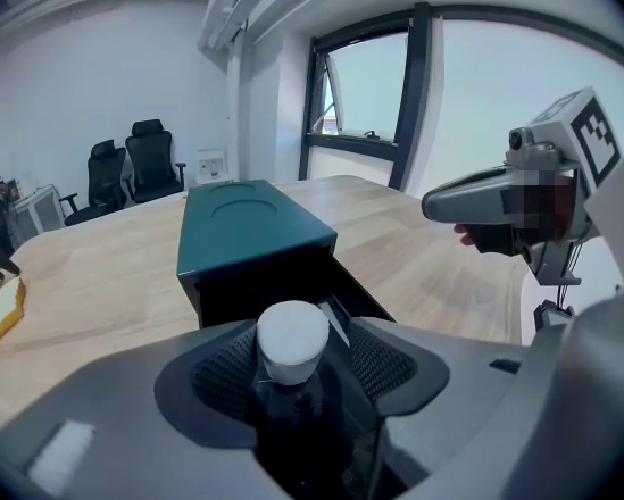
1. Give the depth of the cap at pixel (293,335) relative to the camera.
~3.8in.
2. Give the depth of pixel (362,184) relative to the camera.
~26.7in.
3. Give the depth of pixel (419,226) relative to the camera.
~15.5in.
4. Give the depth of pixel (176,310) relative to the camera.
~6.1in.
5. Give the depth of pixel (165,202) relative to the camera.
~14.6in.
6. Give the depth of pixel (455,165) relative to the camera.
~27.0in.
